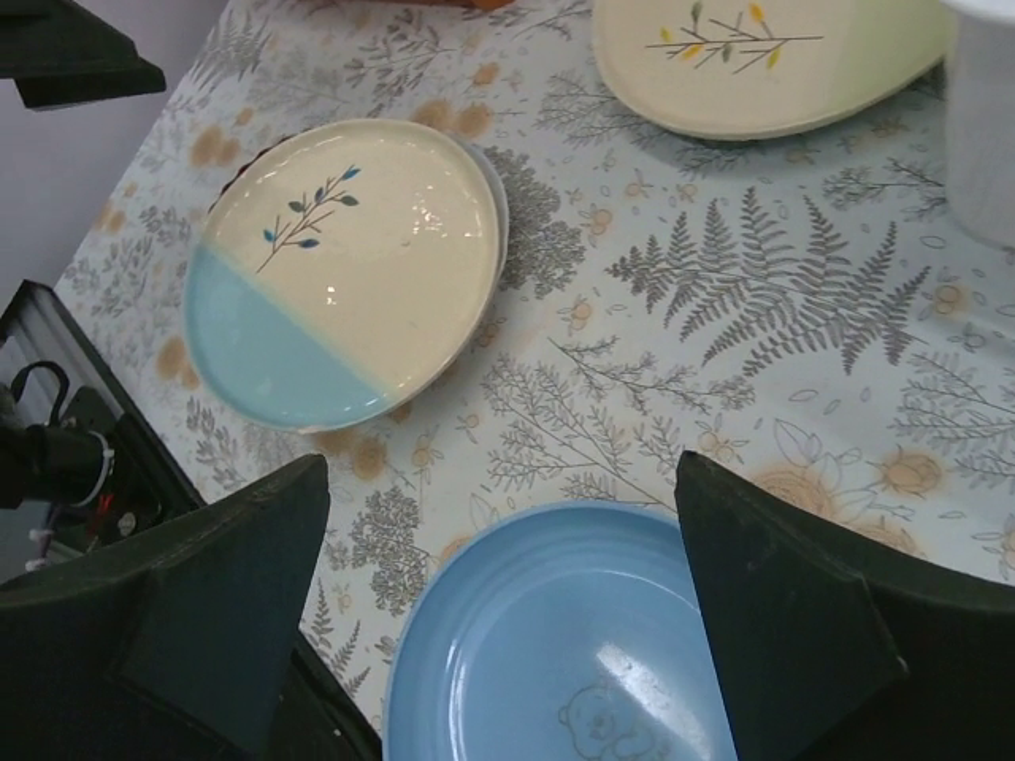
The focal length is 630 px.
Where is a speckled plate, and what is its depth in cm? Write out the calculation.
Position in the image: (720, 70)
Endpoints: (600, 69), (925, 69)
Apparent size = 925 - 600 = 325 px
Actual size: about 16.1 cm
Depth = focal length * actual size / apparent size = 630 * 16.1 / 325 = 31.2 cm
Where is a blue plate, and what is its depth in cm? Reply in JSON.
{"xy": [555, 646], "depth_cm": 29.0}
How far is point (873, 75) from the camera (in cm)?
28.5
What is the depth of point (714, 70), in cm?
32.7
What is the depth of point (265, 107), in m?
0.577
